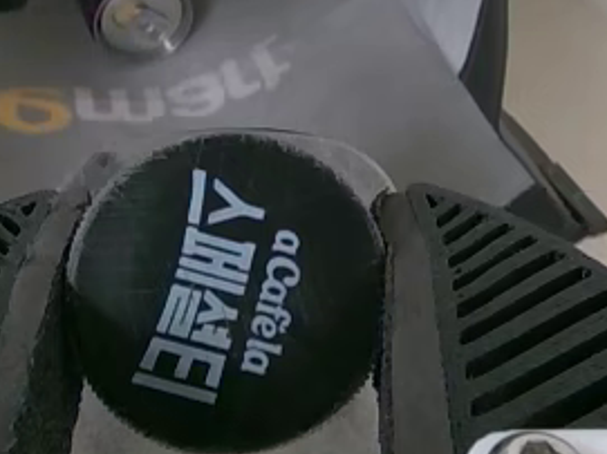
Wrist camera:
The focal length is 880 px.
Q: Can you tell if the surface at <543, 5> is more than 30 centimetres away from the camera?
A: yep
